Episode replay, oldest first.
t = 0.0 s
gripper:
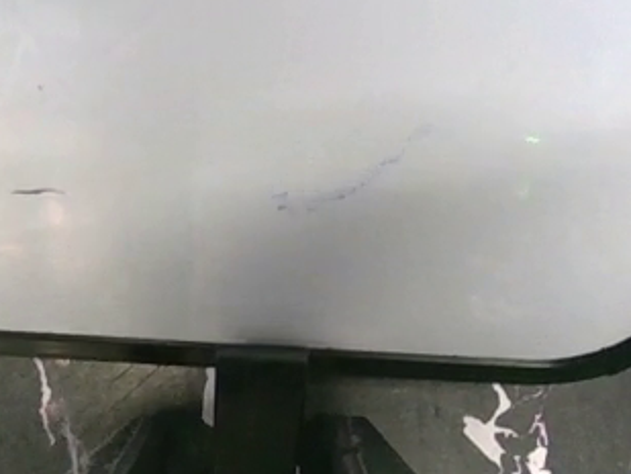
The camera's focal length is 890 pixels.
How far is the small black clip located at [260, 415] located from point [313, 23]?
They're about 6.7 cm apart.
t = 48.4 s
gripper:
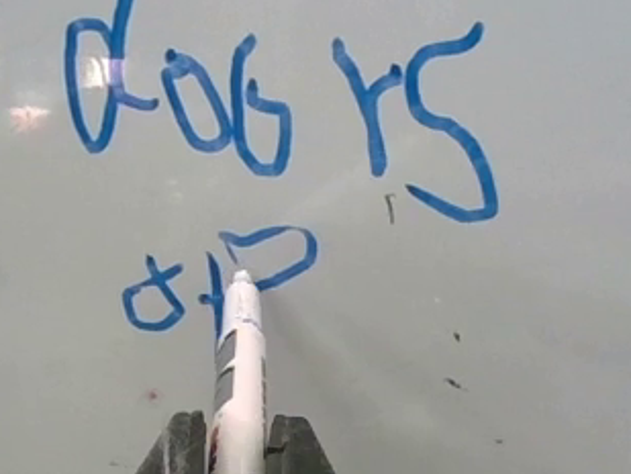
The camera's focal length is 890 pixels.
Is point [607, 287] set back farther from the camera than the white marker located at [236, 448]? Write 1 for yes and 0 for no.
1
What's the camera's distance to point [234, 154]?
I'd say 20.7 cm.
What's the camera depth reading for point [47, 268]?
It's 23.8 cm away.
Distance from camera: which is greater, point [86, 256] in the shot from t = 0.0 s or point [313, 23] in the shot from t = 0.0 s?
I think point [86, 256] in the shot from t = 0.0 s.
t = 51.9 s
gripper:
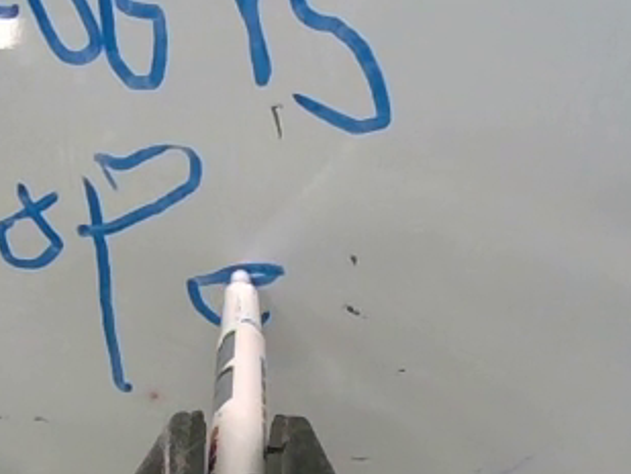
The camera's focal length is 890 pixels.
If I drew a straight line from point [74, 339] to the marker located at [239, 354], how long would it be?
It comes to 7.8 cm.
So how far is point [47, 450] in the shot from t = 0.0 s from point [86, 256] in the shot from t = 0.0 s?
Looks like 5.4 cm.
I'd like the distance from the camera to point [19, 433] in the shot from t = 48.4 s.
It's roughly 27.3 cm from the lens.
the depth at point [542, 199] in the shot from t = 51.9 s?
About 18.7 cm.
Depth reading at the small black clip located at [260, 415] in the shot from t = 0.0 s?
The camera is 13.4 cm from the small black clip located at [260, 415] in the shot from t = 0.0 s.
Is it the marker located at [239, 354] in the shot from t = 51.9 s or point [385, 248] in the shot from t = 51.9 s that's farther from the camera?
The more distant is point [385, 248] in the shot from t = 51.9 s.
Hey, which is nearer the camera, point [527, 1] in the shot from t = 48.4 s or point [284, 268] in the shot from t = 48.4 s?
point [527, 1] in the shot from t = 48.4 s
